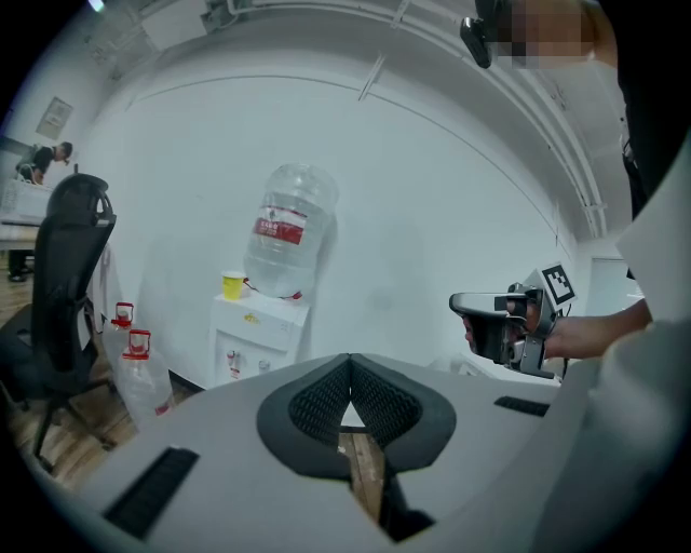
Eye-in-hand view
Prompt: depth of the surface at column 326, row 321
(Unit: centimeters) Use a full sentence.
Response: The surface at column 326, row 321 lies at roughly 76.5 cm from the camera.

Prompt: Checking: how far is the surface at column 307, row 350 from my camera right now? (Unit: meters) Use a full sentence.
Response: In camera coordinates, the surface at column 307, row 350 has a depth of 0.764 m.

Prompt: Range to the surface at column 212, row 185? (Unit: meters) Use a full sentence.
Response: The surface at column 212, row 185 has a depth from the camera of 0.639 m.

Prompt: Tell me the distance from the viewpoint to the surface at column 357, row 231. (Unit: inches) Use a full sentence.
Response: Along the camera's viewing axis, the surface at column 357, row 231 is 29.6 in out.

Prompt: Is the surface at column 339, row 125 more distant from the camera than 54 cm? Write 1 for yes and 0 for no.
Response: 1

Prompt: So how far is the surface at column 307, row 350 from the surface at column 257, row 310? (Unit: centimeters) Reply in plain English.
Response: Straight-line distance, the surface at column 307, row 350 to the surface at column 257, row 310: 43.2 cm.

